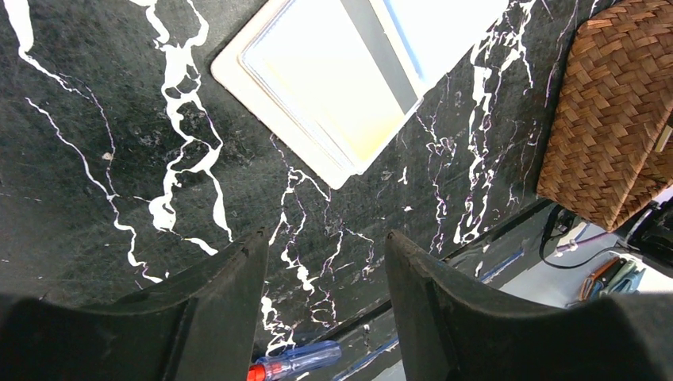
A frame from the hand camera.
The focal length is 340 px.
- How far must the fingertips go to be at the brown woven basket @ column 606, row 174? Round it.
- 0.29 metres
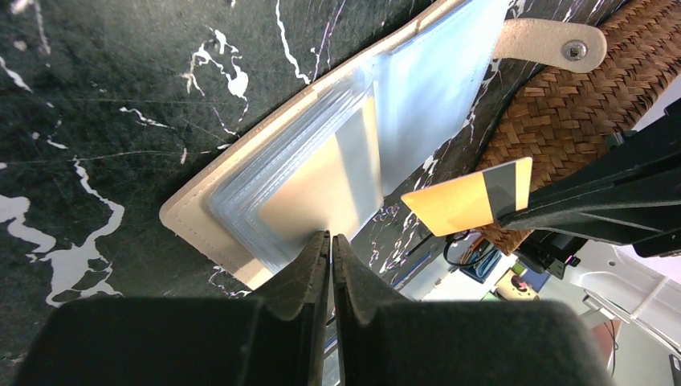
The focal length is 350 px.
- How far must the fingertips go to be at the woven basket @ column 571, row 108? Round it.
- 0.23 metres
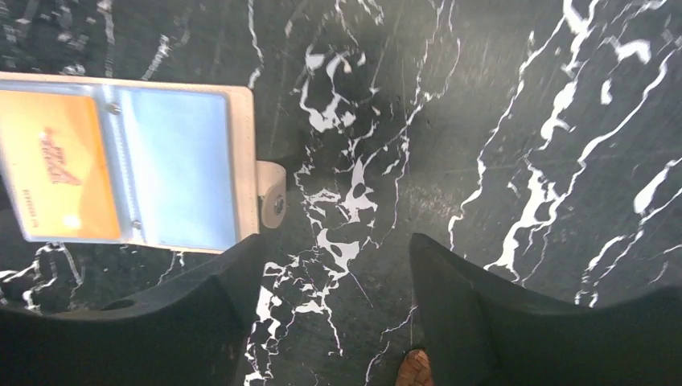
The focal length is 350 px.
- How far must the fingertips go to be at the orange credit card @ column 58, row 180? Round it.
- 0.16 metres
